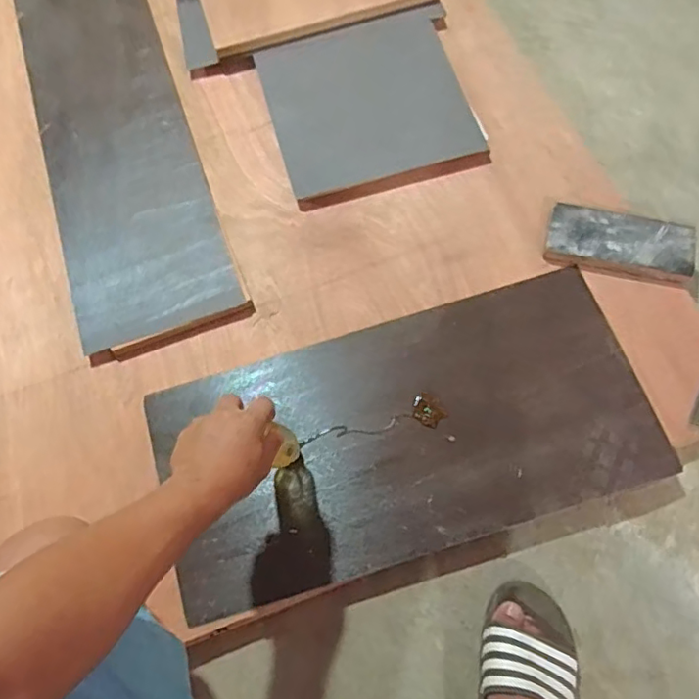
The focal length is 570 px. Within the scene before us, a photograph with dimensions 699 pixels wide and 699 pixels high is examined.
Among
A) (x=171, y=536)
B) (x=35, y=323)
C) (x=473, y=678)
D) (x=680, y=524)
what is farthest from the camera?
(x=35, y=323)

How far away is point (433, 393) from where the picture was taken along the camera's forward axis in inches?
30.39

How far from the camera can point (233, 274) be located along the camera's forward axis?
0.831m

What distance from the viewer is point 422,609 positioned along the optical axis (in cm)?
71.6

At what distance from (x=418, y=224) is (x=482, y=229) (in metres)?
0.095

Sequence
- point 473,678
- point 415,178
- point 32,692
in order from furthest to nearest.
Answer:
point 415,178 > point 473,678 > point 32,692

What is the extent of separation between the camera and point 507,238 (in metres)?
0.874

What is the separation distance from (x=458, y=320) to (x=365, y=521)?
11.98 inches

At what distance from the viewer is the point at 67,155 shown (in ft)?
3.053

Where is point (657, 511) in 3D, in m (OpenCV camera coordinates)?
(0.404, 0.213, 0.768)

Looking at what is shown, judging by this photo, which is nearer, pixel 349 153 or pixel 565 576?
pixel 565 576

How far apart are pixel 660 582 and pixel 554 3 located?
3.312ft

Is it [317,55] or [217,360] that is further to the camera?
[317,55]

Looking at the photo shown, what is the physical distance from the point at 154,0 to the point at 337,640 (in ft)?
3.733

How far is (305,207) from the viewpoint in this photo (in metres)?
0.904

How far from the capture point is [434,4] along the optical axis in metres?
1.038

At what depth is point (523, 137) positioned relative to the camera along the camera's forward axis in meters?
0.946

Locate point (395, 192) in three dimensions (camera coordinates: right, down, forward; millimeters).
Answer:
(71, -247, 916)

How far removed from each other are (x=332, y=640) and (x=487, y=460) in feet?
0.977

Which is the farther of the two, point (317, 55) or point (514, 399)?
point (317, 55)

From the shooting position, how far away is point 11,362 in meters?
0.811

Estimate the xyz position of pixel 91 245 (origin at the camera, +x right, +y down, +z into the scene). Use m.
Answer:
(-0.392, -0.158, 0.860)

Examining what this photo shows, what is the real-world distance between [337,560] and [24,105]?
928mm
